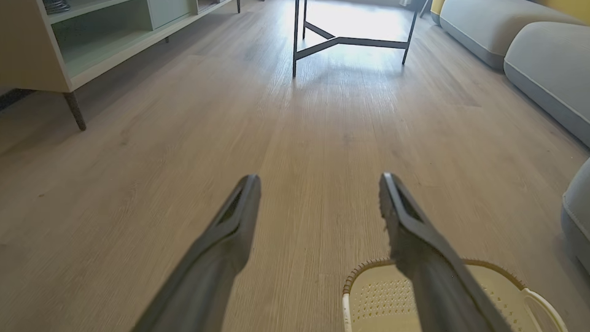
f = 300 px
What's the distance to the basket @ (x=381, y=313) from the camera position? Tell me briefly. The basket @ (x=381, y=313) lies at roughly 51.3 cm from the camera.
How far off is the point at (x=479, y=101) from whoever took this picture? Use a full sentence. The estimated depth of the point at (x=479, y=101) from the camera is 131.3 cm.
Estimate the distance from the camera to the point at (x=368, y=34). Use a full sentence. The camera is separated from the point at (x=368, y=34) by 211.6 cm.
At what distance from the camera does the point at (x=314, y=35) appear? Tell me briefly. The scene depth at the point at (x=314, y=35) is 200.3 cm.
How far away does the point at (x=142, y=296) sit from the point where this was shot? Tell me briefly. The point at (x=142, y=296) is at a depth of 61.2 cm.
